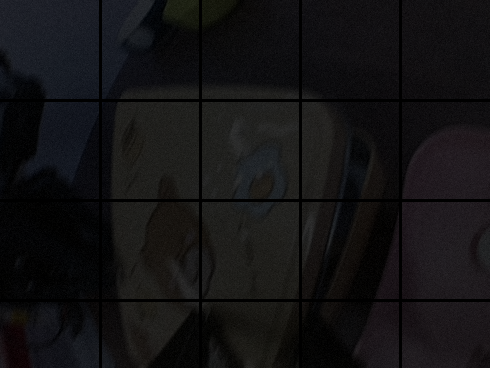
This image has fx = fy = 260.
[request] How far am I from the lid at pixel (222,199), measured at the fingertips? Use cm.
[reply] roughly 5.1 centimeters
